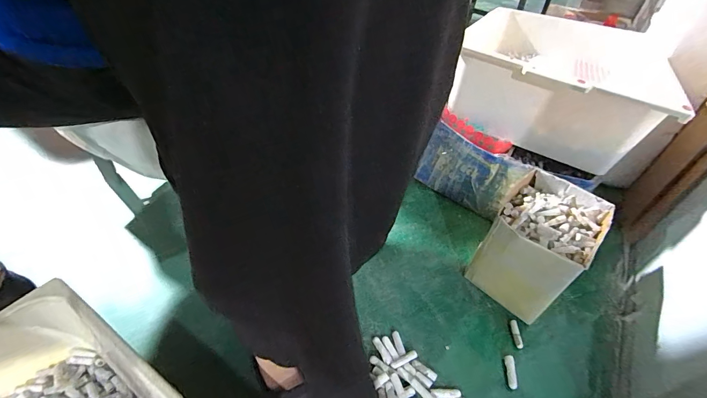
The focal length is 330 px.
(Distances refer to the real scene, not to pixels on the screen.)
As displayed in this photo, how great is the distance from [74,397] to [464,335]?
40.6cm

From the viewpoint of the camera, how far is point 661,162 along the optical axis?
1.823 feet

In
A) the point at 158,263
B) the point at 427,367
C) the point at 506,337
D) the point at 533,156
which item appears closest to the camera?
the point at 427,367

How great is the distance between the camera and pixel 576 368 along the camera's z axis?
401 millimetres

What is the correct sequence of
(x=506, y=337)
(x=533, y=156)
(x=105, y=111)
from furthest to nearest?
(x=533, y=156), (x=506, y=337), (x=105, y=111)

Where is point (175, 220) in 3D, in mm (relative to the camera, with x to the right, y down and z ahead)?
(-276, 34, 516)

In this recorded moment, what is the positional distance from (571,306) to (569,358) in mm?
79

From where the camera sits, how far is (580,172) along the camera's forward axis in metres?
0.477

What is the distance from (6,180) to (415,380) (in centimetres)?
71.8

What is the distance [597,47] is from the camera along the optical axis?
0.656 m

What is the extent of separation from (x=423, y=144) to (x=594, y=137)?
1.370ft

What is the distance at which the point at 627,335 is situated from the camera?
406mm

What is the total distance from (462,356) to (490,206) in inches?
9.64

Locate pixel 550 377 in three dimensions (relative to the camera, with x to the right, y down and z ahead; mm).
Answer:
(230, 209, 389)

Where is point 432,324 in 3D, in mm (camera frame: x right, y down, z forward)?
(101, 160, 424)

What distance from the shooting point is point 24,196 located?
571mm

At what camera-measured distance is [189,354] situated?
37.4cm

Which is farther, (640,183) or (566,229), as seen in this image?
(640,183)

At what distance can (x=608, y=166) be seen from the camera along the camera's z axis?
44.8 centimetres

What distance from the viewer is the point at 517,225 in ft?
1.304

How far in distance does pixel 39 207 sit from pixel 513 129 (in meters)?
0.792

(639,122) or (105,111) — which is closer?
(105,111)
